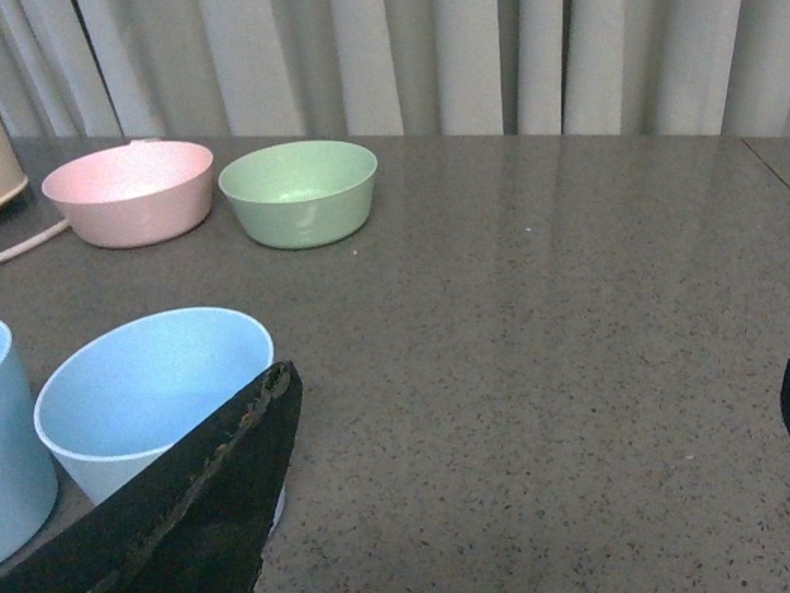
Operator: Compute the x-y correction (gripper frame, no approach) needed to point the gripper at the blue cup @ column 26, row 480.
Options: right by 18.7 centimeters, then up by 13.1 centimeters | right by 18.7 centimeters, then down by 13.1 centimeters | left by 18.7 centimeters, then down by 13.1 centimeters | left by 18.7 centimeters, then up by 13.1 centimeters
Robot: left by 18.7 centimeters, then down by 13.1 centimeters
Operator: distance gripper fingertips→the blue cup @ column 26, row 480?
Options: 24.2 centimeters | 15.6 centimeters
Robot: 24.2 centimeters
